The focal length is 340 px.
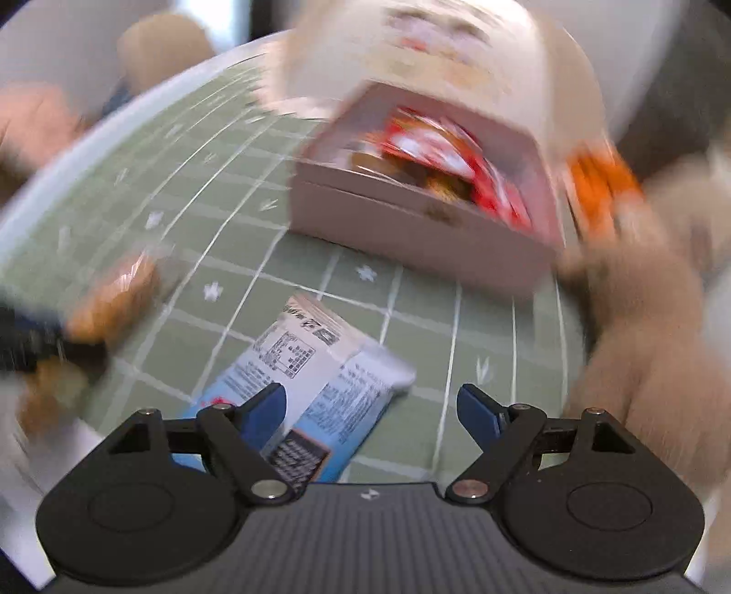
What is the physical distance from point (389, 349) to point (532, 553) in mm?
179

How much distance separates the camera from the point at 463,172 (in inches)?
10.47

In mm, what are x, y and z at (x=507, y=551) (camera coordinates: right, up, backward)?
(21, -37, -39)

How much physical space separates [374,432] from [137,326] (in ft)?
0.559

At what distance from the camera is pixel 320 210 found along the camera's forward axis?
0.770 ft

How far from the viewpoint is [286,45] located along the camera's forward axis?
566mm

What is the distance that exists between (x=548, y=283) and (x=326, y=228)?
19.5 centimetres

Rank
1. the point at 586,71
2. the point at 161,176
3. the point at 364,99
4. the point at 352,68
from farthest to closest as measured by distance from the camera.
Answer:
1. the point at 586,71
2. the point at 352,68
3. the point at 364,99
4. the point at 161,176

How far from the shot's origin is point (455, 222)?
214mm

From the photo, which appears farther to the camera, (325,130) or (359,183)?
(325,130)

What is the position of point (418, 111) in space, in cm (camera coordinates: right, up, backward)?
(5.4, 21.4, -32.6)

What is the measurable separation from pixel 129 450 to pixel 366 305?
181 mm

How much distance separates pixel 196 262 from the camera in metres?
0.231

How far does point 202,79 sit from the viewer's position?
1.465 feet

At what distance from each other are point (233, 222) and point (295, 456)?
0.191 metres

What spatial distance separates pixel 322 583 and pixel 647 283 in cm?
25.9

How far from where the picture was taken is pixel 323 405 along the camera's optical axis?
0.173 meters

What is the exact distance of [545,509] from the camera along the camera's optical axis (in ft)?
0.149

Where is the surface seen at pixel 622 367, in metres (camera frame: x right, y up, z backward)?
(0.156, -0.037, -0.165)

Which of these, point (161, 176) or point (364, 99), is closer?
point (161, 176)

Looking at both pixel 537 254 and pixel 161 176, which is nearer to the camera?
pixel 537 254

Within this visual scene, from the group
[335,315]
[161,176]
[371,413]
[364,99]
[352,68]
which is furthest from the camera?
[352,68]

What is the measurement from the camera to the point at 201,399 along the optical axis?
0.550 ft
